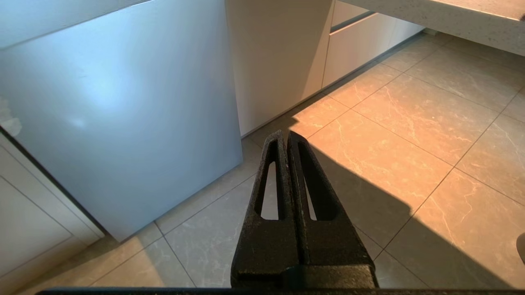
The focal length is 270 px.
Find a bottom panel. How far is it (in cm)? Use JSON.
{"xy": [122, 122], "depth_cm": 74.9}
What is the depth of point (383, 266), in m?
0.935
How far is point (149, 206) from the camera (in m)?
0.999
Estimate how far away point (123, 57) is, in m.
0.657
